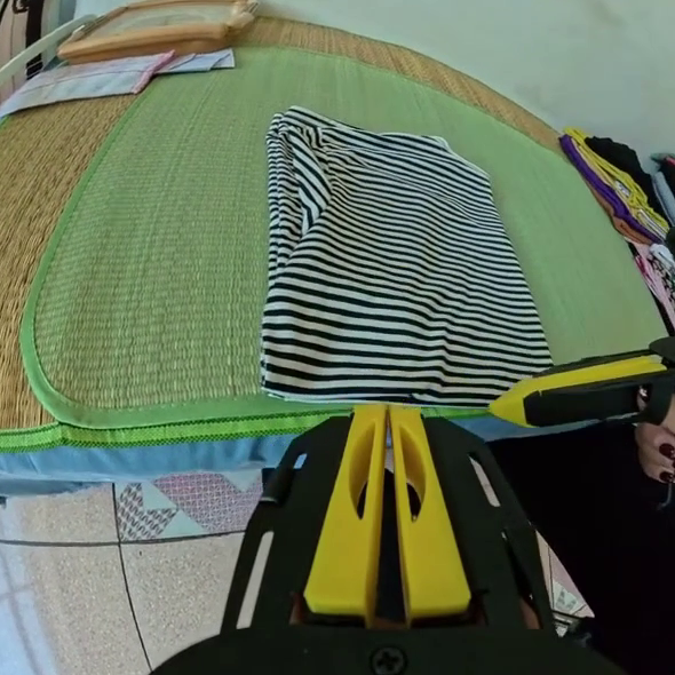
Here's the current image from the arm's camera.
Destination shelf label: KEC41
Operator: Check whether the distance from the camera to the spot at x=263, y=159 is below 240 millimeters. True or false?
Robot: false
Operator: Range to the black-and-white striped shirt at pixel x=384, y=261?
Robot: around 388 millimeters
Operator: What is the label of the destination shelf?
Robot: The destination shelf label is KEC41.
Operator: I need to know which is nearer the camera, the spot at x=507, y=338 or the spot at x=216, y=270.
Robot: the spot at x=216, y=270
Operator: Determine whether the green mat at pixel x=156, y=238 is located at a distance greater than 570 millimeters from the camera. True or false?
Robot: false
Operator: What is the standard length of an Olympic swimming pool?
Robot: 50 metres
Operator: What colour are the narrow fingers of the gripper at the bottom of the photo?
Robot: Yellow
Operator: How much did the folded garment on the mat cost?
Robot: The price of the garment cannot be determined from the photo.
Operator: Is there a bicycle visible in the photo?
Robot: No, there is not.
